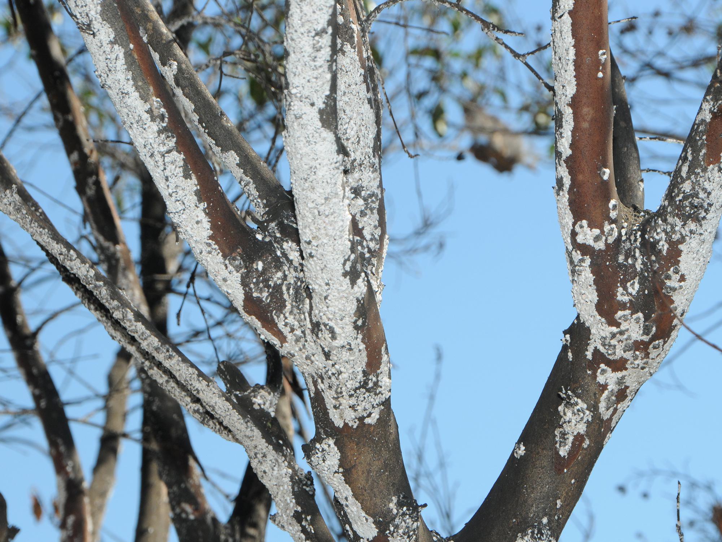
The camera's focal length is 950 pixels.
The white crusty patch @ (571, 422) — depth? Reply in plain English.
The z-distance from the camera to the white crusty patch @ (571, 422) is 99.3 centimetres.
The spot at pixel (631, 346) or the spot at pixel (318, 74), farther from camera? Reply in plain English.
Between the spot at pixel (631, 346) and the spot at pixel (318, 74), the object deeper in the scene is the spot at pixel (631, 346).
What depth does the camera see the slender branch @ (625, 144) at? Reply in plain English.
From the lens, the slender branch @ (625, 144) is about 104.4 centimetres away.
